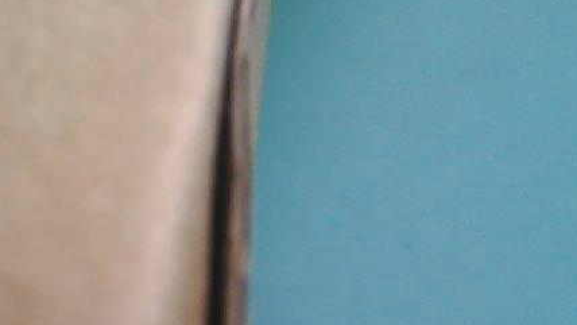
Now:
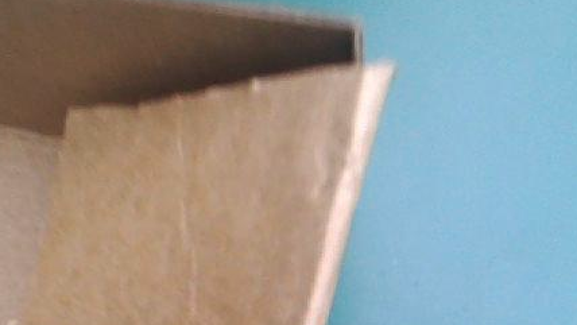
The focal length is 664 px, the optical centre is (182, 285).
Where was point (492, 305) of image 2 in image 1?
[461, 119]
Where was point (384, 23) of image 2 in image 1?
out of view
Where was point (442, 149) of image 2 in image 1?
[416, 12]
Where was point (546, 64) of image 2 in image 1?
out of view
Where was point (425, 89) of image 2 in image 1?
out of view
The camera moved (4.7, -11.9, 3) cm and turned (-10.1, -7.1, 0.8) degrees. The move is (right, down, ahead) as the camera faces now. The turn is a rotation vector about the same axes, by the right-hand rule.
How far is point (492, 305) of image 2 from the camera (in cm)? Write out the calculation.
In image 1: (461, 119)
Lens distortion: small
Without the rotation = (461, 119) rotated by (10.1, 7.1, -0.8) degrees = (583, -34)
Parallax in y = -34 - 305 = -339 px
Pixels from centre = -34 - 285 = -319 px
Depth = (focal length · move down - pixels from centre · move ahead) / parallax = (664 · (-11.9) - (-319) · 3) / (-339) = (-7901.6 - (-957)) / (-339) = -6944.6 / (-339) = 20.5 cm
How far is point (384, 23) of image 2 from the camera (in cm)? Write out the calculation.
In image 1: out of view, so can't triangulate
Depth ≈ 21.9 cm
